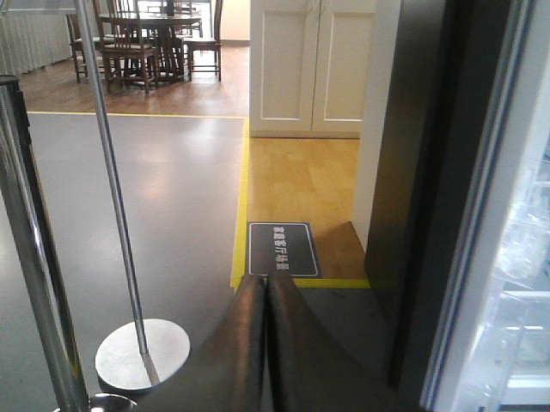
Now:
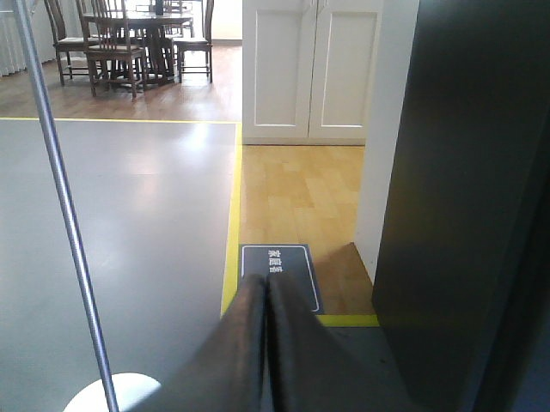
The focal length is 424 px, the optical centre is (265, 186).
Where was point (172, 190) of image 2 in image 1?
[185, 176]
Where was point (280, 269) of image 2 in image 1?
[284, 242]
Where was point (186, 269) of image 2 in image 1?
[200, 242]
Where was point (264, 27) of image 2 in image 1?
[270, 27]
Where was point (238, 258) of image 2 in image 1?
[246, 233]
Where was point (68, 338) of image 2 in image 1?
[99, 294]
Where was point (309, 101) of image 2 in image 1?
[313, 97]
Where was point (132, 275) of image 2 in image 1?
[152, 245]
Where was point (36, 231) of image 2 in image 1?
[65, 209]
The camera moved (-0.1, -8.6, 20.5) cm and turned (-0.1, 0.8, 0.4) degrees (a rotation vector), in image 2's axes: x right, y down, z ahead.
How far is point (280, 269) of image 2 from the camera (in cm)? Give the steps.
Match in image 1: (284, 242)
Lens distortion: small
Without the rotation = (284, 242) rotated by (0.1, -0.8, -0.4) degrees = (278, 241)
Parallax in y = 241 - 269 = -28 px
Pixels from centre = 241 - 186 = 55 px
Depth = (focal length · move down - pixels from centre · move ahead) / parallax = (424 · (-8.6) - 55 · 20.5) / (-28) = (-3646.4 - 1127.5) / (-28) = -4773.9 / (-28) = 170.5 cm
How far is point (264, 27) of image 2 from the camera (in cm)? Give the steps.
Match in image 1: (270, 27)
Lens distortion: small
Without the rotation = (270, 27) rotated by (0.1, -0.8, -0.4) degrees = (263, 26)
Parallax in x = 263 - 264 = -1 px, too small to triangulate
Depth by eye ≈ 282.3 cm
